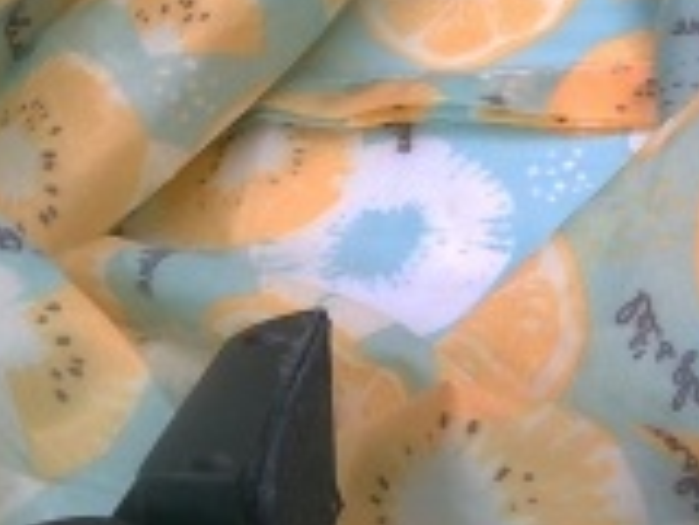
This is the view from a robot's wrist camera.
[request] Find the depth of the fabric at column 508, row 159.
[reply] 17.7 cm
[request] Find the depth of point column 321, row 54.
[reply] 20.7 cm
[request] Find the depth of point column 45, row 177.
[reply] 18.4 cm
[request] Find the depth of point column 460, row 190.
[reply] 17.7 cm
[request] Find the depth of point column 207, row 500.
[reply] 6.9 cm
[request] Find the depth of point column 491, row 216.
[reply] 17.2 cm
